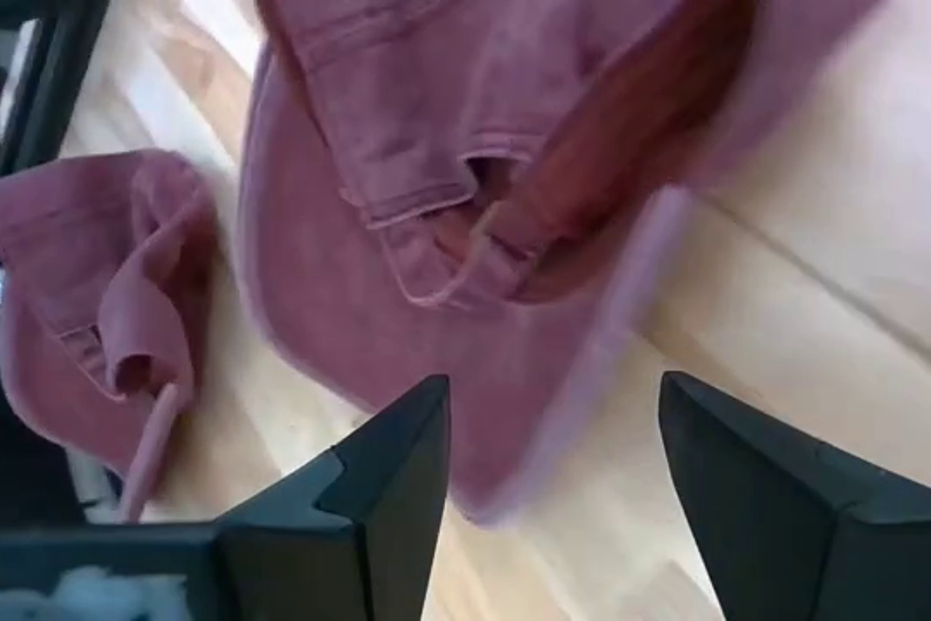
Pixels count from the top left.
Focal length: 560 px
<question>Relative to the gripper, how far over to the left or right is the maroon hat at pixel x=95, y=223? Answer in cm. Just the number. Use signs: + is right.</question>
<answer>-25.7</answer>
